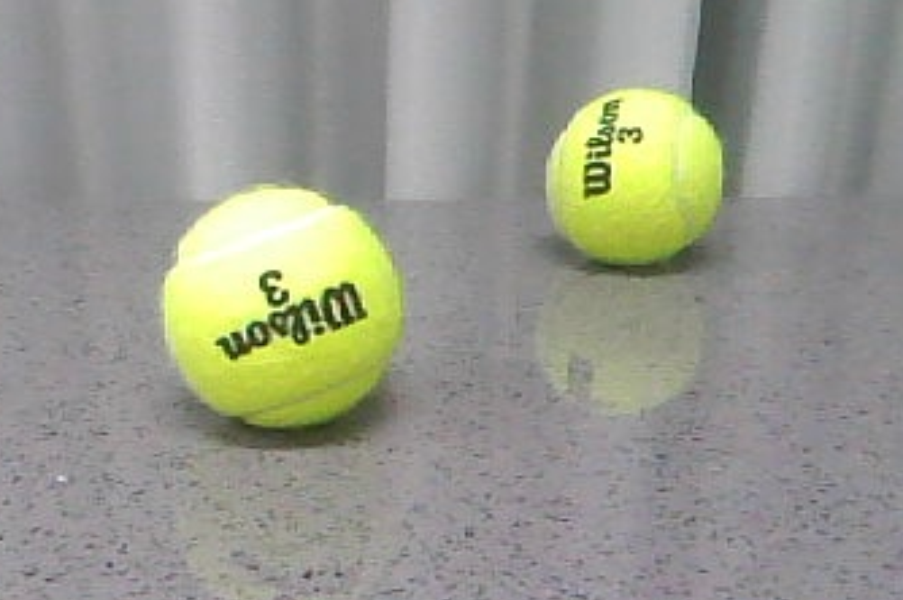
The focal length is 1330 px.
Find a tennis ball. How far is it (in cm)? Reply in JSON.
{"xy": [279, 290], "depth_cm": 35.0}
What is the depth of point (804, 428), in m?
0.387
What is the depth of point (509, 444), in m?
0.377
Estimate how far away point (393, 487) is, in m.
0.352
